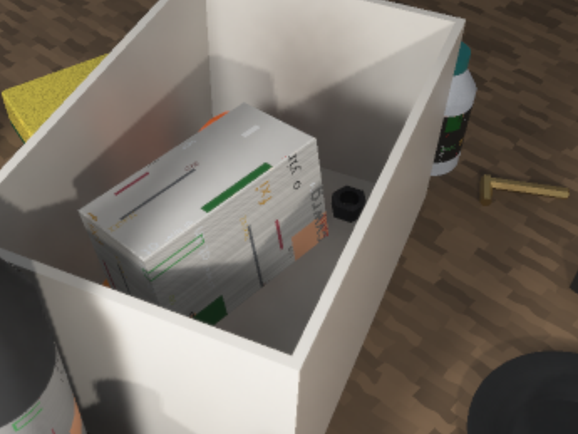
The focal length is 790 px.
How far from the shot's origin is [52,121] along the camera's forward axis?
46.4 centimetres

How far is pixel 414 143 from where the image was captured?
0.491 meters

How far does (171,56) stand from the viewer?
58.3cm

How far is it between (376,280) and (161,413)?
0.547ft

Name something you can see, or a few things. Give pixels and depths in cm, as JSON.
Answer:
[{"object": "nut", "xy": [352, 198], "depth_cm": 65.3}, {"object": "hex key", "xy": [518, 188], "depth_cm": 67.0}]

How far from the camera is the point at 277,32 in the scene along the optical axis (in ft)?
1.986

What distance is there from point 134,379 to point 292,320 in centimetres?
17.1

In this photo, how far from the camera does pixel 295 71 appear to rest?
624mm

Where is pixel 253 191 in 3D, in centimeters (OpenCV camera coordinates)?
(-2.0, -1.4, 45.1)

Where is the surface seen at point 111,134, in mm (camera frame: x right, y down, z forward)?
(-119, -55, 532)

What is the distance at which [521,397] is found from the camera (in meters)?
0.533

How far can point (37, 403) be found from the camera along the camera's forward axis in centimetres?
36.3

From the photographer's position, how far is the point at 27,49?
794 millimetres
